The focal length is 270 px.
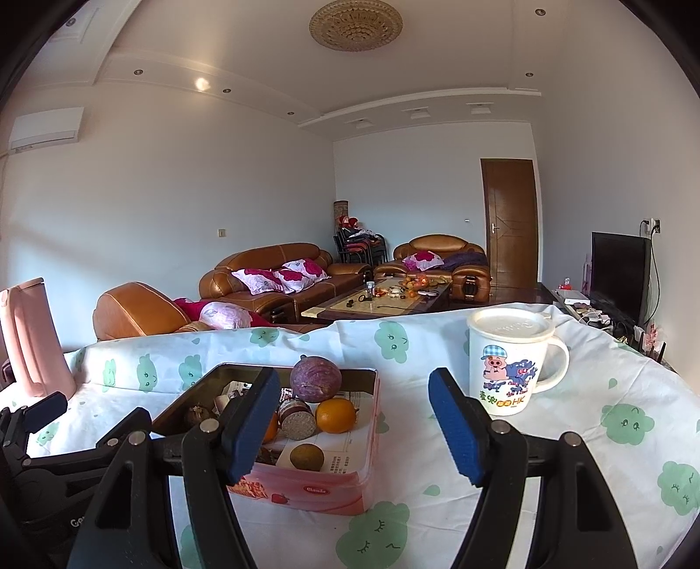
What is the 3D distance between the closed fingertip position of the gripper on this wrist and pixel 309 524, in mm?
126

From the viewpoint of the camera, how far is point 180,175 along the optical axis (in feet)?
6.848

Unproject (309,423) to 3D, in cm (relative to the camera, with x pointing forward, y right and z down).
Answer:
(23.5, -4.1, 11.6)

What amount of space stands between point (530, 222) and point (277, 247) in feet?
12.649

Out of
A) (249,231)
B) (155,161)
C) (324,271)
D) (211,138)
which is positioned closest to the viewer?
(155,161)

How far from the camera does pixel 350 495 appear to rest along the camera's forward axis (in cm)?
14.2

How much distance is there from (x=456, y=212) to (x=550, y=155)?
185.5 centimetres

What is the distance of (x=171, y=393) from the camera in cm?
30.4

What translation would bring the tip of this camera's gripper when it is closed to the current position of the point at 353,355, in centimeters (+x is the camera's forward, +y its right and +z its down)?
(20.4, -0.1, 3.1)

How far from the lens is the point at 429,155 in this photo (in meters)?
3.875

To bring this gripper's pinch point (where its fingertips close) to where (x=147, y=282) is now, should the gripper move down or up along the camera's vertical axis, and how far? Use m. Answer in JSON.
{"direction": "up", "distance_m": 0.209}

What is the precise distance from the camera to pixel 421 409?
271 mm

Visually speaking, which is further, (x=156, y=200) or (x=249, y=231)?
(x=249, y=231)

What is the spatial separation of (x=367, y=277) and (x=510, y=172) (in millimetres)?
2930

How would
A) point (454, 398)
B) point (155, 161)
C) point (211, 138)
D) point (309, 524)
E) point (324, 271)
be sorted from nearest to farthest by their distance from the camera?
point (454, 398)
point (309, 524)
point (155, 161)
point (211, 138)
point (324, 271)

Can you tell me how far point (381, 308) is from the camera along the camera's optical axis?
1.745m

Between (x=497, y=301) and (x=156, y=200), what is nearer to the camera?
(x=156, y=200)

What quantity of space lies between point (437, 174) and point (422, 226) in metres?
0.930

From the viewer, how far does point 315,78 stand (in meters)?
2.338

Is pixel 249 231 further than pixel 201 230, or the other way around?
pixel 249 231

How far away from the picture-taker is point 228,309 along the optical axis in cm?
137.6

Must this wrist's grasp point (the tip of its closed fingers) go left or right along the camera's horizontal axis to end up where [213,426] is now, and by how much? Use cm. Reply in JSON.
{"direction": "left", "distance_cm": 4.5}

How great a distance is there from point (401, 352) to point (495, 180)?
14.442 feet

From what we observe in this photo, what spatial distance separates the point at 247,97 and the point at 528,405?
3.791 metres

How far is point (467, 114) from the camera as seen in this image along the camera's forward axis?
3.144 m

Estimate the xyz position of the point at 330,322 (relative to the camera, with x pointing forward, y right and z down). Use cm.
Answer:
(171.8, -14.1, 13.2)

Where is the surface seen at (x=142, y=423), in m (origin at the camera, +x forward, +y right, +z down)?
(0.112, -0.126, 0.073)
